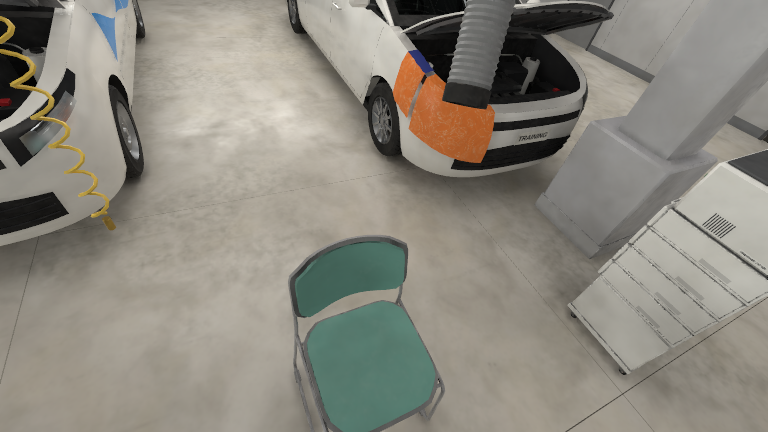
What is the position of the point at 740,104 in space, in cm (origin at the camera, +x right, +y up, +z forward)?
(196.3, 61.4, 184.8)

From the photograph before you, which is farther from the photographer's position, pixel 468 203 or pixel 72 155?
pixel 468 203

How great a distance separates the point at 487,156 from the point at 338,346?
172.1 cm

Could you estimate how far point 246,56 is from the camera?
399.0 cm

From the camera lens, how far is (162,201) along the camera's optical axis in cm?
225.5

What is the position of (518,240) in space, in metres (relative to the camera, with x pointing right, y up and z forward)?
(0.996, -0.181, 2.485)

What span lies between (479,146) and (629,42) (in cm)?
532.0

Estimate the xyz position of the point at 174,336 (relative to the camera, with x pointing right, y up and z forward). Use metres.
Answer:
(-1.039, -0.598, 1.665)

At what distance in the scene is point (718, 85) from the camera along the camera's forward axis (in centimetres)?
170.9

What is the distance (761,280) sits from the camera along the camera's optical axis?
125.3cm

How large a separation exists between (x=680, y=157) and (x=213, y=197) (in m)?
3.01

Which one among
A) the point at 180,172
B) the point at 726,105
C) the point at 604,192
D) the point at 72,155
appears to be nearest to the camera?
the point at 72,155

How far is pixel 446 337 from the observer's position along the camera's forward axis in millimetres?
1868

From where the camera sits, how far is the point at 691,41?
176.7 centimetres

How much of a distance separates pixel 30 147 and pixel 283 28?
161.20 inches

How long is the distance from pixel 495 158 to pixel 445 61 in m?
0.94

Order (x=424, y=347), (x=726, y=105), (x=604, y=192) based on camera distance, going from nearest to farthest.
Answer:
(x=424, y=347)
(x=726, y=105)
(x=604, y=192)

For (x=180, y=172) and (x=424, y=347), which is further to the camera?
(x=180, y=172)

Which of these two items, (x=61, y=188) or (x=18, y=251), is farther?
(x=18, y=251)

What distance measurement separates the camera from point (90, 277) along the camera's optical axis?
1.81m

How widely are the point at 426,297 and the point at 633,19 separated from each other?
6.32 metres

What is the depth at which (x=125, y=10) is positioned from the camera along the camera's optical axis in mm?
2992

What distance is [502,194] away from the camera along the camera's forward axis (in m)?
2.84
